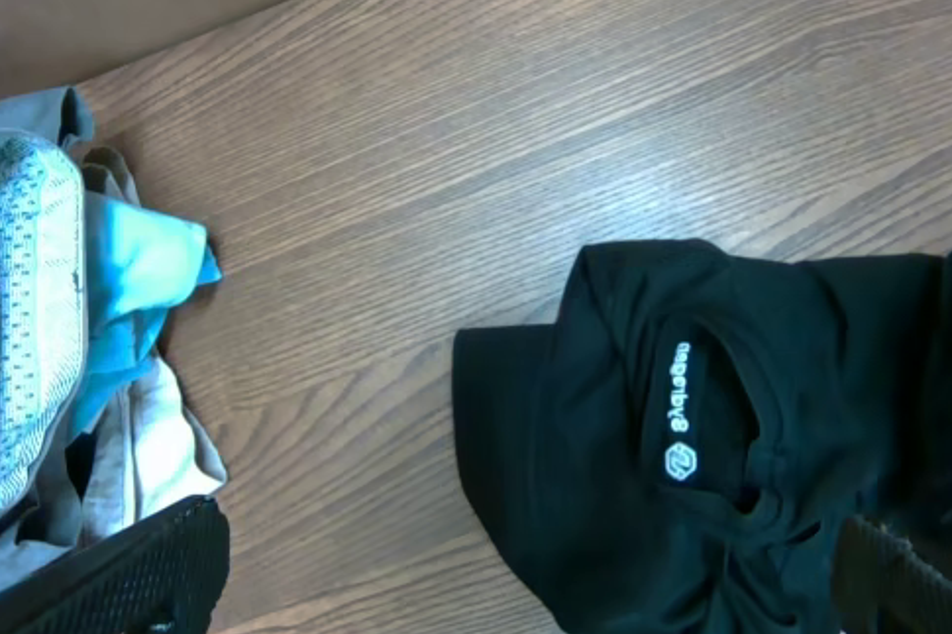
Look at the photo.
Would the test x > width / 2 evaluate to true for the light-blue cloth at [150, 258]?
no
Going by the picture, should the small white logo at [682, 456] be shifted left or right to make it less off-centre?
left
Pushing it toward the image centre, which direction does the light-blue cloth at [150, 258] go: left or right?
right
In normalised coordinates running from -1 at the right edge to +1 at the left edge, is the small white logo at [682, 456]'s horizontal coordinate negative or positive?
negative
